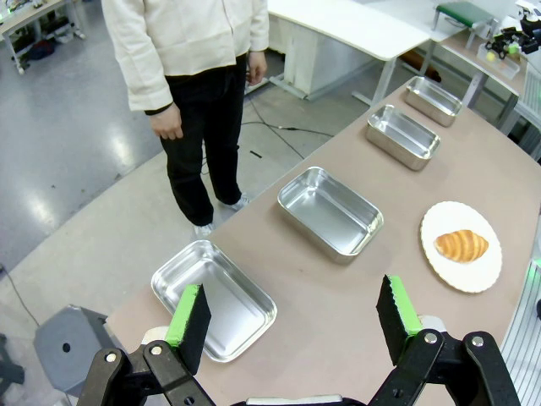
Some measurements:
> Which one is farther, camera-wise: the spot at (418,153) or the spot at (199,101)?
the spot at (199,101)
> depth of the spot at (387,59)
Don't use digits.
one hundred six centimetres
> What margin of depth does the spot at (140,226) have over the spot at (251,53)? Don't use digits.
seventy centimetres
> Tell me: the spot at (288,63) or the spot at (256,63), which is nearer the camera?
the spot at (256,63)
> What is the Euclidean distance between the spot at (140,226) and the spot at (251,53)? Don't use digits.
one hundred thirteen centimetres
